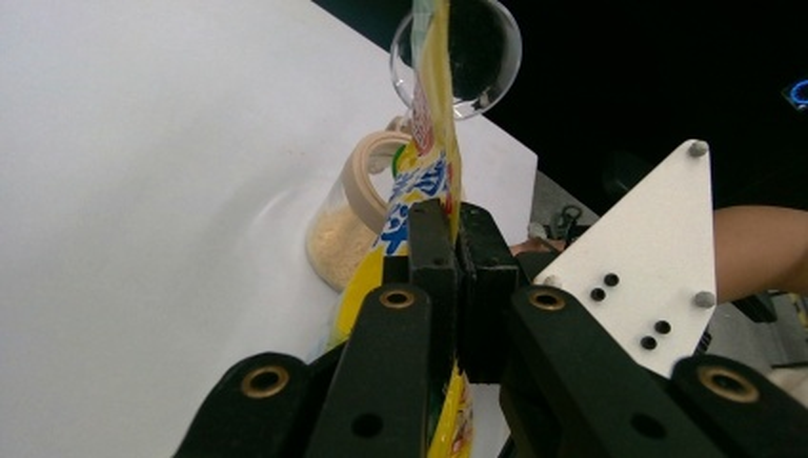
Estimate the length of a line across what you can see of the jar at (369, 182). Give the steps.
Actual span ≈ 11.4 cm
Endpoints: (318, 273), (399, 132)
Apparent span = sqrt((399 - 318)^2 + (273 - 132)^2) = 163 px
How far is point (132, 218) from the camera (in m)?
0.26
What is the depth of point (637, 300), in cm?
13.6
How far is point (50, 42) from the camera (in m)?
0.29
